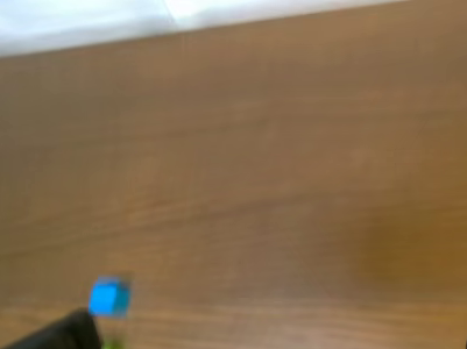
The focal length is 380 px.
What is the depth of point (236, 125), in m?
0.447
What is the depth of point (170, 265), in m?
0.399
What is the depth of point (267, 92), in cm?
45.7
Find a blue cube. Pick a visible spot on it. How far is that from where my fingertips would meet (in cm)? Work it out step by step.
Where the fingertips would meet: pixel (283, 330), depth ~ 9.9 cm
Blue cube: pixel (108, 296), depth ~ 37.2 cm
Ahead = object depth - fingertip depth = 37.2 - 9.9 = 27.3 cm
Right of the fingertips ~ -17.0 cm
Down from the fingertips ~ 5.0 cm
Distance = sqrt(ahead**2 + right**2 + down**2) = sqrt(27.3**2 + (-17.0)**2 + 5.0**2) = 32.5 cm
